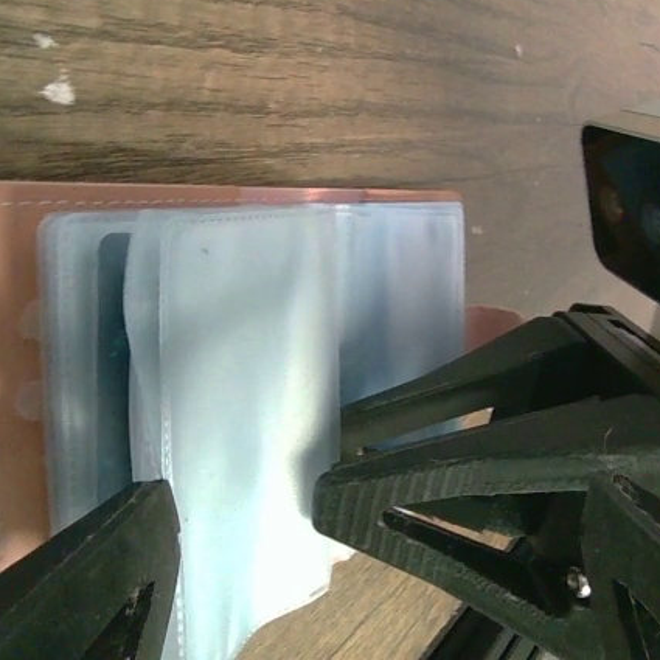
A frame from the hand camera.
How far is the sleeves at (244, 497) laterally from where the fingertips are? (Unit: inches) 1.0in left
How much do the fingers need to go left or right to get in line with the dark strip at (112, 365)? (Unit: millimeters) 45mm left
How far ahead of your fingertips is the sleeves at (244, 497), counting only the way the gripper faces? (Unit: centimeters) Approximately 1.8cm
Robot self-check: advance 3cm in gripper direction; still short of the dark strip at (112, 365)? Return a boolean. False
